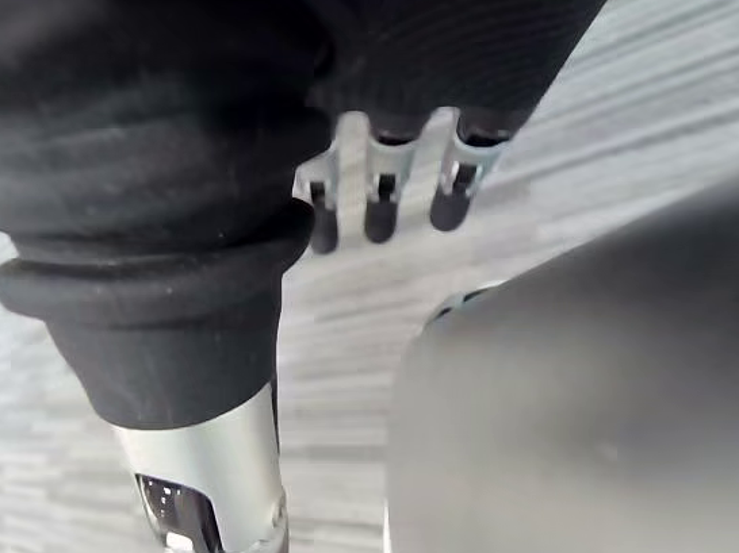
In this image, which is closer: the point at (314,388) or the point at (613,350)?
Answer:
The point at (613,350)
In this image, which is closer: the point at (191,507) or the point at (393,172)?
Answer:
The point at (191,507)
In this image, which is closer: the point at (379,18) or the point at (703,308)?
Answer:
The point at (379,18)
